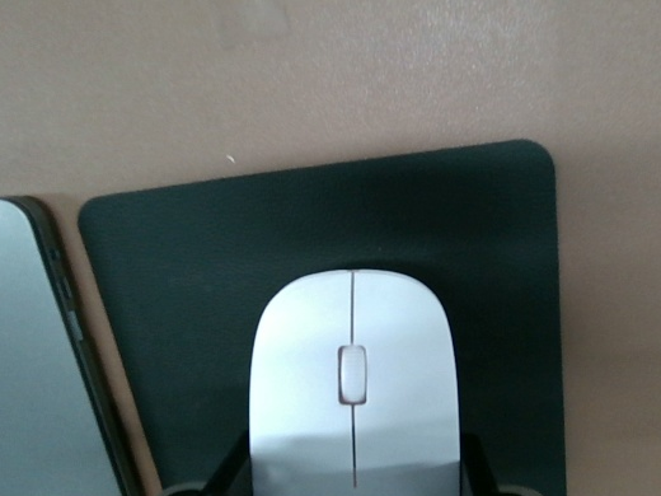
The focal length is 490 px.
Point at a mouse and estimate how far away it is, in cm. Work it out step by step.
Pixel: (354, 410)
Opposite edges: (249, 419), (458, 419)
Apparent size = 458 − 249 = 209 px
Physical size ≈ 5.6 cm
Distance from the camera = focal length × physical size ÷ apparent size = 490 × 5.6 ÷ 209 = 13.1 cm
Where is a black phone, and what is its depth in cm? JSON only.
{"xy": [54, 449], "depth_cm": 18.8}
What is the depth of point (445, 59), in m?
0.148
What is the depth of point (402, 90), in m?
0.152
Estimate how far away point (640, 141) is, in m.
0.152
